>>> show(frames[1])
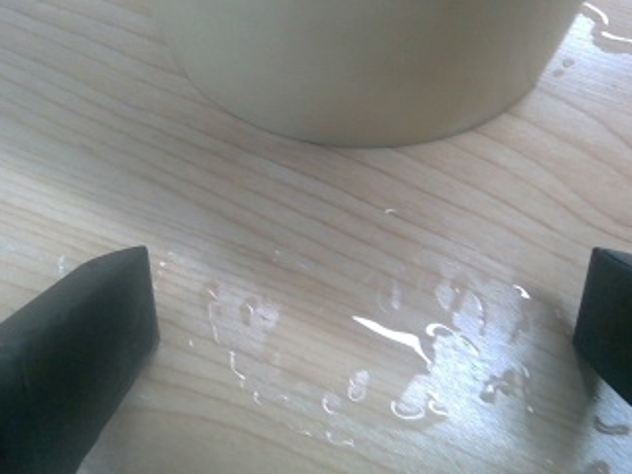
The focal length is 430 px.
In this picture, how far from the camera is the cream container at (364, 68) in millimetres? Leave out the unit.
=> 100
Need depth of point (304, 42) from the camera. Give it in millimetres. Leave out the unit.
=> 96
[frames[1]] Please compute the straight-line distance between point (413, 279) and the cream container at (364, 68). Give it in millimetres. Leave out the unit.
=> 53
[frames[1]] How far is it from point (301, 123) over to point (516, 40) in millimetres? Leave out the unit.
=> 58
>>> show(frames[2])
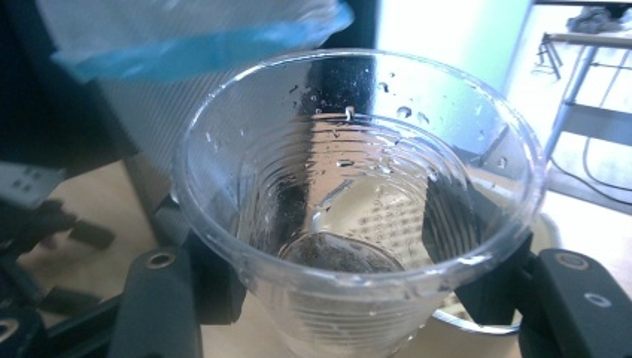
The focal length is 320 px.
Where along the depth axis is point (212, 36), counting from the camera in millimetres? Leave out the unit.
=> 207
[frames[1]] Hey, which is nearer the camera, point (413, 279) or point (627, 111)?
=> point (413, 279)
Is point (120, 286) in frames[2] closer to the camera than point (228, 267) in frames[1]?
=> No
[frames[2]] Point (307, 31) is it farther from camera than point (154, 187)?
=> No
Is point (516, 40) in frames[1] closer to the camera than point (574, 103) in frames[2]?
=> Yes
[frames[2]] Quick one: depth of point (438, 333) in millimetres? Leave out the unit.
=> 291
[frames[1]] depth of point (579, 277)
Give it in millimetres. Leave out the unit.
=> 109
